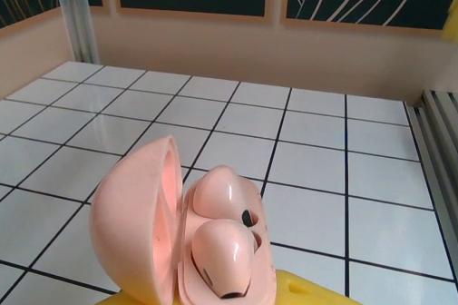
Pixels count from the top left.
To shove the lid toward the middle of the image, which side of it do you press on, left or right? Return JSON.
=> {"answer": "left"}
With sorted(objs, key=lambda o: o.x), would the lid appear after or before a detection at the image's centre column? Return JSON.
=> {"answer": "before"}
